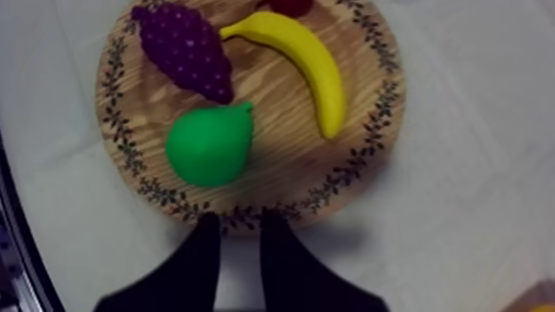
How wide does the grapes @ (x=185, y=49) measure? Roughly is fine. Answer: 6 cm
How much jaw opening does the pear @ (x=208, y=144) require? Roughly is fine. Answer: 7 cm
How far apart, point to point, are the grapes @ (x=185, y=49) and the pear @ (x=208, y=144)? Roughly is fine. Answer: 9 cm
